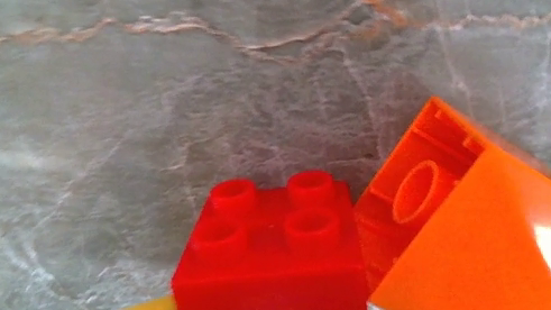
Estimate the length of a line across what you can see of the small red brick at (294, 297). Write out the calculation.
True span ≈ 3.1 cm
Edge pixels: (176, 305), (368, 293)
Span in pixels = sqrt((368 - 176)^2 + (305 - 293)^2) = 192 px
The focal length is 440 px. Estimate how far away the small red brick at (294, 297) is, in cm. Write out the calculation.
Depth = focal length * true span / span in pixels = 440 * 3.1 / 192 = 7.1 cm
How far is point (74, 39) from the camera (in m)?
0.09
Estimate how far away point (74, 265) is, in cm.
10.8
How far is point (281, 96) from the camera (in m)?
0.09
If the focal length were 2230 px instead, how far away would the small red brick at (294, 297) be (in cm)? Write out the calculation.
Depth = focal length * true span / span in pixels = 2230 * 3.1 / 192 = 36.0 cm
